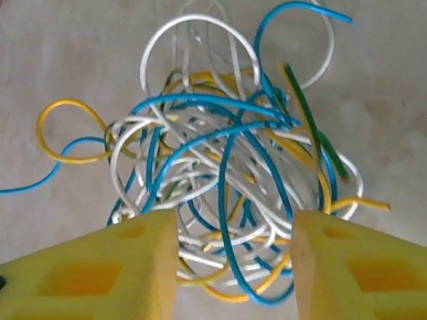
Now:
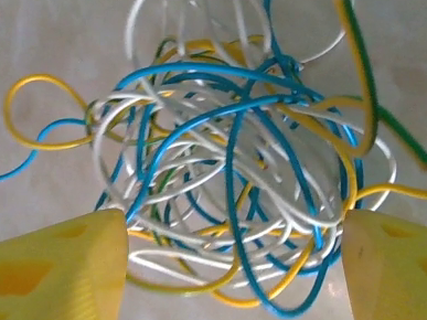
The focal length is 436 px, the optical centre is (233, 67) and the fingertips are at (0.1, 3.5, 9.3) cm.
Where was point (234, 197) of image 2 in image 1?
[225, 205]
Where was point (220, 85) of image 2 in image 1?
[217, 111]
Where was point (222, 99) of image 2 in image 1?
[219, 124]
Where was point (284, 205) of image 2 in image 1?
[268, 214]
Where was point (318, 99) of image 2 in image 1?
[296, 125]
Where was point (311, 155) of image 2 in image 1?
[295, 172]
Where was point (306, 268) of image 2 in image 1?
[287, 269]
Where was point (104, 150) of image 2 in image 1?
[119, 164]
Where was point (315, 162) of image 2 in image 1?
[298, 179]
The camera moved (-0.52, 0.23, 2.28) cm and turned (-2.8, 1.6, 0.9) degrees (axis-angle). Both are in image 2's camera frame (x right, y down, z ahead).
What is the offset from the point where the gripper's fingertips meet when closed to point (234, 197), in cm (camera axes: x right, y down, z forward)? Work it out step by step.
Same point in image 1: (225, 205)
Lens distortion: small
Without the rotation = (225, 205) rotated by (2.8, -1.6, -0.9) degrees = (215, 182)
Shift in x = 215 - 234 = -19 px
Pixels from centre = 215 - 233 = -18 px
Depth = (focal length * move right - pixels from centre * move ahead) / shift = (436 * (-0.52) - (-18) * 2.28) / (-19) = (-226.72 - (-41.04)) / (-19) = -185.68 / (-19) = 9.8 cm
Right of the camera = (x - centre x) * depth / focal length = (234 - 233) * 9.8 / 436 = 0.0 cm
Down from the camera = (y - centre y) * depth / focal length = (197 - 67) * 9.8 / 436 = 2.9 cm
Offset = (right, down, depth) - fingertips = (0.0, 2.9, 9.8) - (0.1, 3.5, 9.3) = (-0.1, -0.6, 0.5) cm
Between the fingers? maybe
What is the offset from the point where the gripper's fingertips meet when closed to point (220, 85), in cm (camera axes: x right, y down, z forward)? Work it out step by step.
Same point in image 1: (217, 111)
Lens distortion: small
Without the rotation = (217, 111) rotated by (2.8, -1.6, -0.9) degrees = (205, 90)
Shift in x = 205 - 220 = -15 px
Pixels from centre = 205 - 233 = -28 px
Depth = (focal length * move right - pixels from centre * move ahead) / shift = (436 * (-0.52) - (-28) * 2.28) / (-15) = (-226.72 - (-63.84)) / (-15) = -162.88 / (-15) = 10.9 cm
Right of the camera = (x - centre x) * depth / focal length = (220 - 233) * 10.9 / 436 = -0.3 cm
Down from the camera = (y - centre y) * depth / focal length = (85 - 67) * 10.9 / 436 = 0.5 cm
Offset = (right, down, depth) - fingertips = (-0.3, 0.5, 10.9) - (0.1, 3.5, 9.3) = (-0.4, -3.0, 1.6) cm
Between the fingers? no
